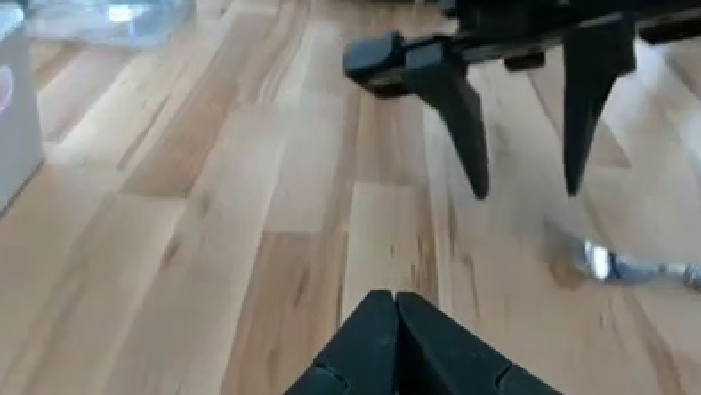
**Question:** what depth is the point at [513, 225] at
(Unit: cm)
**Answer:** about 31.4 cm

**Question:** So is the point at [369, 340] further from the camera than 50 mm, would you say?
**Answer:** yes

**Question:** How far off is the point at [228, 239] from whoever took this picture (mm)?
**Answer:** about 289 mm

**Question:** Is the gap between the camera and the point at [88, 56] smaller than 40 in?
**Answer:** yes

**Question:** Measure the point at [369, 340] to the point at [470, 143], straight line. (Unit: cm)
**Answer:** about 23.6 cm

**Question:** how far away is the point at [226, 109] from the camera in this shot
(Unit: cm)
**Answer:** about 39.5 cm

